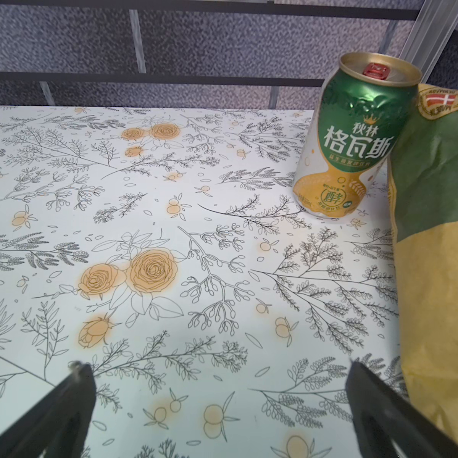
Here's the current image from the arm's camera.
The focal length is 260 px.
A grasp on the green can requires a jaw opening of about 6.2 centimetres.
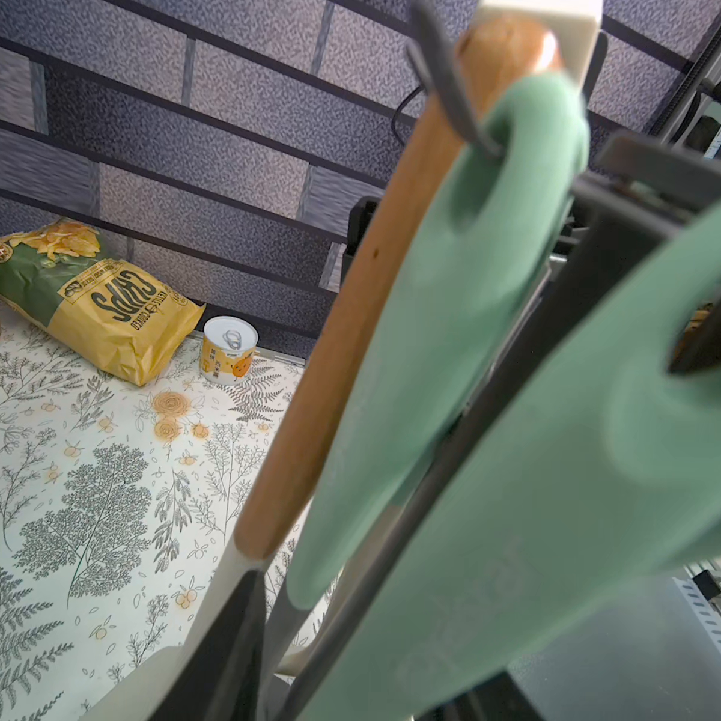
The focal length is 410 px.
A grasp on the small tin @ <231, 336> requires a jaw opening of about 6.8 centimetres.
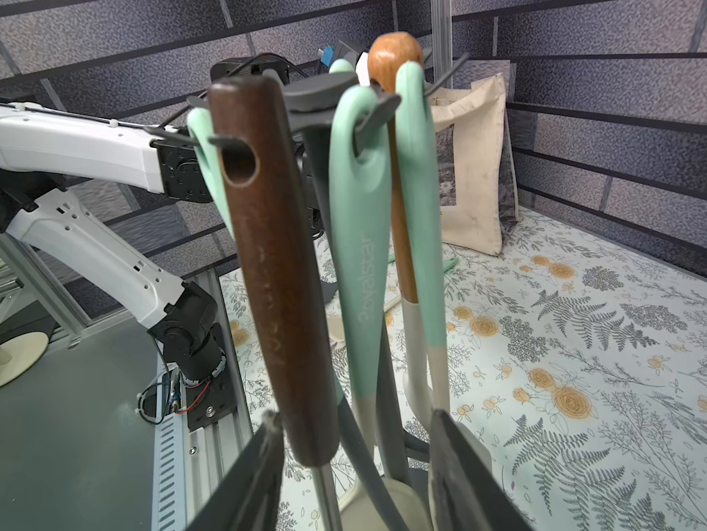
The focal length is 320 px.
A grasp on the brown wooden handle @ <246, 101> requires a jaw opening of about 2.0 centimetres.
